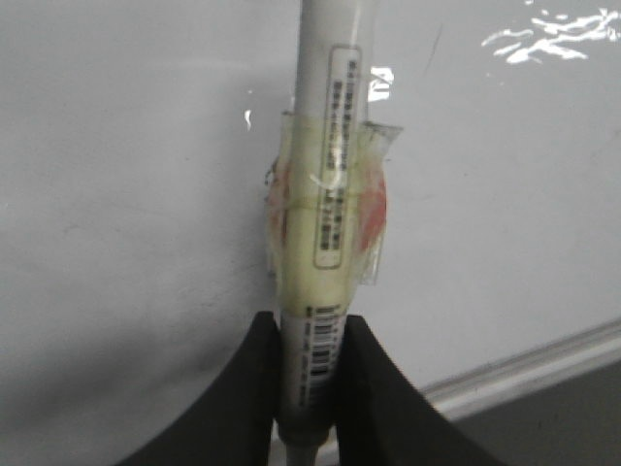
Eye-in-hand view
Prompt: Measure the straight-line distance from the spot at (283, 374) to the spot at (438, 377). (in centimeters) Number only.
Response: 10.2

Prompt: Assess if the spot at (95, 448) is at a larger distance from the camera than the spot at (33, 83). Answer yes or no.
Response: Yes

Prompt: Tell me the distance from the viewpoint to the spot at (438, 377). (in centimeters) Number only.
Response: 18.6

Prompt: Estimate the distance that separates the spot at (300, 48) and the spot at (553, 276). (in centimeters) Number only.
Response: 14.5

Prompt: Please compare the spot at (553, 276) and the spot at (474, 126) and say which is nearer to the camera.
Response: spot at (474, 126)

